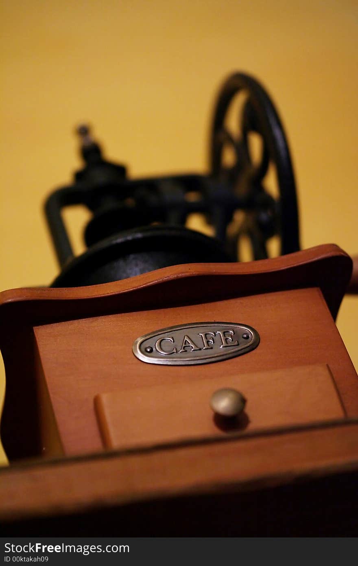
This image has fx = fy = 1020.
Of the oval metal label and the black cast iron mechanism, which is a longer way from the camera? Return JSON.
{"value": "black cast iron mechanism"}
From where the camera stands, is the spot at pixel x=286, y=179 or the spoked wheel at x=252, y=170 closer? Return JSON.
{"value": "spot at pixel x=286, y=179"}
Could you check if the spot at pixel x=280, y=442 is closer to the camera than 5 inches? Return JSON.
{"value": false}
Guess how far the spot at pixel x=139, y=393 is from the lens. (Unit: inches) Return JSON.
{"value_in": 13.2}
